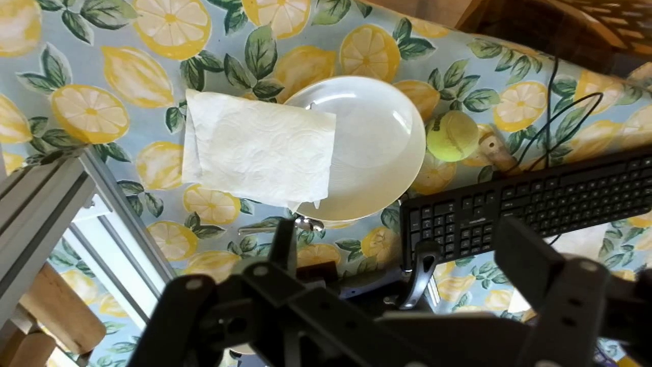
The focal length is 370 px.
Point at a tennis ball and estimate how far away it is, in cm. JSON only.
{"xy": [453, 137], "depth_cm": 46.8}
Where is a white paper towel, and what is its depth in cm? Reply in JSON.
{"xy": [260, 148], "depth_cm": 46.6}
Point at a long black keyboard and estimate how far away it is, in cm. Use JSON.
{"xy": [540, 195], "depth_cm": 59.0}
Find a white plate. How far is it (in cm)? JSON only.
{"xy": [377, 137], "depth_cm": 50.8}
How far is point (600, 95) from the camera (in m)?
0.53
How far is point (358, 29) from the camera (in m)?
0.43
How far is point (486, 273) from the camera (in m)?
0.72
